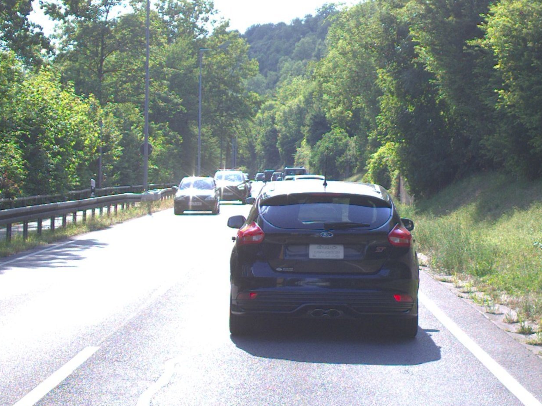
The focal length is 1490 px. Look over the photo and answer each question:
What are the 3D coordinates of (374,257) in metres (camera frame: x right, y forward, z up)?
(0.92, 13.23, -0.48)

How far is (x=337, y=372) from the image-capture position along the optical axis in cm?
1149

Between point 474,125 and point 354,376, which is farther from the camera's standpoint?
point 474,125

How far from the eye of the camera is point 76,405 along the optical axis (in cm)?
969

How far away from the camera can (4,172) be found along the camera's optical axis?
147ft

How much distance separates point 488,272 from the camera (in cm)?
2175

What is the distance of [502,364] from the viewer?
12.1 metres

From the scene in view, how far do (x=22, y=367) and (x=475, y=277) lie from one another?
11.3m

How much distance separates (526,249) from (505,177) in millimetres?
18552

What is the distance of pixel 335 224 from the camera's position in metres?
13.2

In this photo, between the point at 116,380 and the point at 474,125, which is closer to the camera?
the point at 116,380

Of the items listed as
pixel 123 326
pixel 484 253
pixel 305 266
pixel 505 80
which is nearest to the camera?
pixel 305 266

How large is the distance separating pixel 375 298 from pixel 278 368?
1.76 metres

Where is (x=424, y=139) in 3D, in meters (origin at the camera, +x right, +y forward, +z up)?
(5.28, 51.44, 2.20)

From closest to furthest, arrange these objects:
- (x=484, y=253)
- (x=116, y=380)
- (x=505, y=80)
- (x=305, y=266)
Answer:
(x=116, y=380) < (x=305, y=266) < (x=484, y=253) < (x=505, y=80)

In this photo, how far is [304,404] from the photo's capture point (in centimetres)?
985

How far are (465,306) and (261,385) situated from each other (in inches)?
281

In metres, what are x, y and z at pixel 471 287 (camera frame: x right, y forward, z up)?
(2.76, 20.50, -1.15)

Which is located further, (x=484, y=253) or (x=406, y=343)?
(x=484, y=253)

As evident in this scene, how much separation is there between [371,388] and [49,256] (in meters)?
17.9

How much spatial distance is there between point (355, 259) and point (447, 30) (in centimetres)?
3074

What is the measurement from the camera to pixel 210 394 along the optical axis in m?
10.4

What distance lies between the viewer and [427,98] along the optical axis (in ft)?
169
